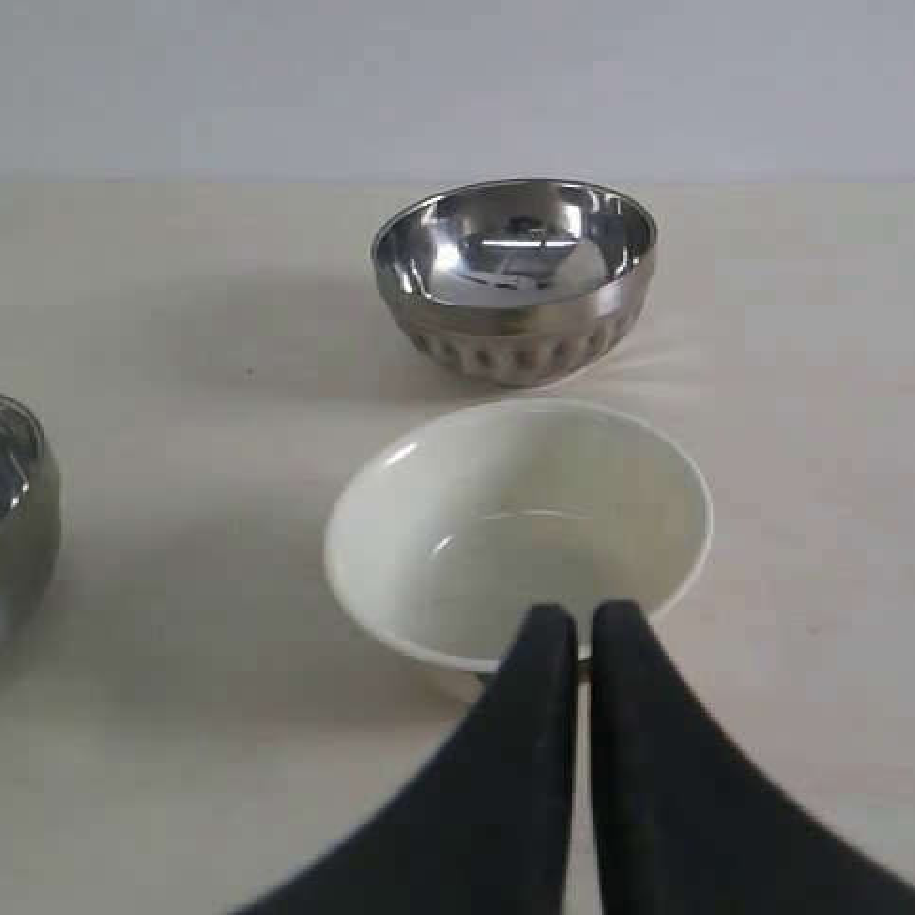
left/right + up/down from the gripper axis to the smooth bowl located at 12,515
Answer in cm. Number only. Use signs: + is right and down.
(-18.8, 6.8)
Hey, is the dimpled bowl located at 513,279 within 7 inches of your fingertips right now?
No.
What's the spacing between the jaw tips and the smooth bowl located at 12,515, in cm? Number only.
27.2
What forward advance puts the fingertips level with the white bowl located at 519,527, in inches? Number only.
9.4
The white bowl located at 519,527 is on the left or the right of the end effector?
left
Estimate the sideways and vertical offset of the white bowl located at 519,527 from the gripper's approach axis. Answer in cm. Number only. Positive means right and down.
(-2.5, 10.1)
